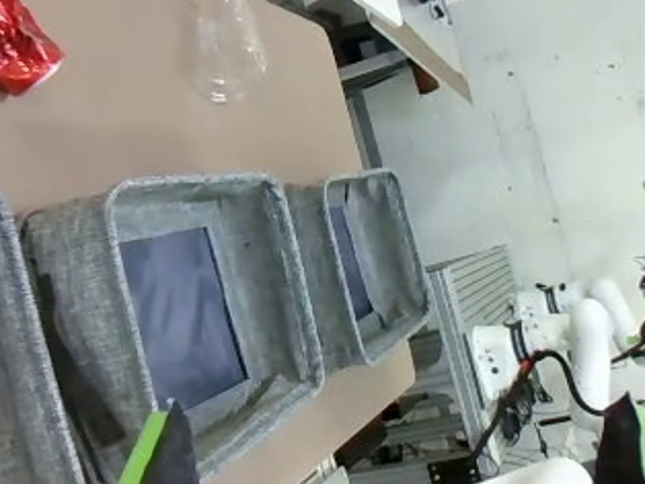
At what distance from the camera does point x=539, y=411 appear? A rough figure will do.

About 2.4 metres from the camera.

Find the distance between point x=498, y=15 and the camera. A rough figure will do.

3.6 metres from the camera.

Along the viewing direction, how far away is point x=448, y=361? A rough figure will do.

The camera is 2.0 metres from point x=448, y=361.

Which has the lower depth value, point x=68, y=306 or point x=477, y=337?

Looks like point x=68, y=306.

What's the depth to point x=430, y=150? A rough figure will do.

It's 3.8 metres away.

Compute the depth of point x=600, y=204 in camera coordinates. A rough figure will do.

Around 3.5 metres.

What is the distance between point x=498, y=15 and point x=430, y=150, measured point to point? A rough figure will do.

0.8 metres

